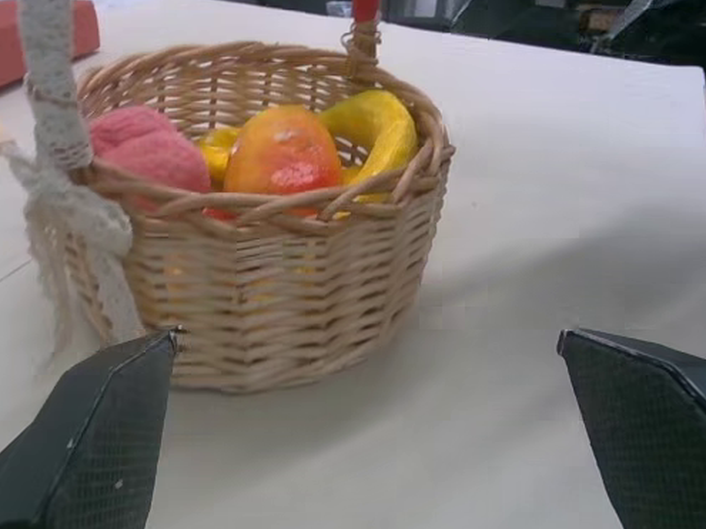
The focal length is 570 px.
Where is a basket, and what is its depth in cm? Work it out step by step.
Position in the image: (281, 298)
Edges: (53, 165), (436, 224)
Span in the image = sqrt((436 - 53)**2 + (224 - 165)**2) = 388 px
Real span ~ 15.7 cm
Depth = focal length * real span / span in the image = 570 * 15.7 / 388 = 23.1 cm
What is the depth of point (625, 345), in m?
0.09
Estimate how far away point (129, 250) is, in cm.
21.3
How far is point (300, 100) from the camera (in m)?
0.35
